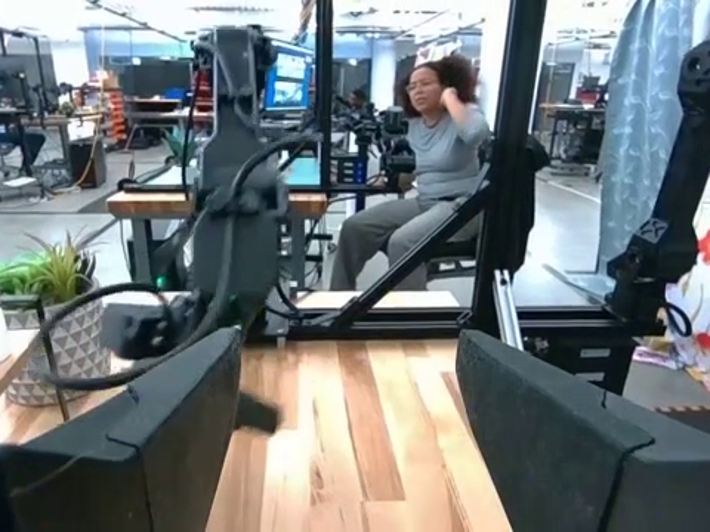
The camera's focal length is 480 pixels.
the point at (468, 461) depth (from camera) (meters):
0.50
farther item, the point at (459, 396) vs the point at (434, 34):
point at (434, 34)
nearer the camera, the point at (320, 423) or the point at (167, 58):
point at (320, 423)
closer to camera (the point at (524, 160) vs the point at (89, 34)):
point at (524, 160)
d(the point at (459, 396), the point at (468, 461)) (meters):
0.12
line length the point at (89, 34) to the point at (434, 34) (meters):
3.38
spatial distance the point at (167, 58) to the point at (524, 160) (meters):
5.05
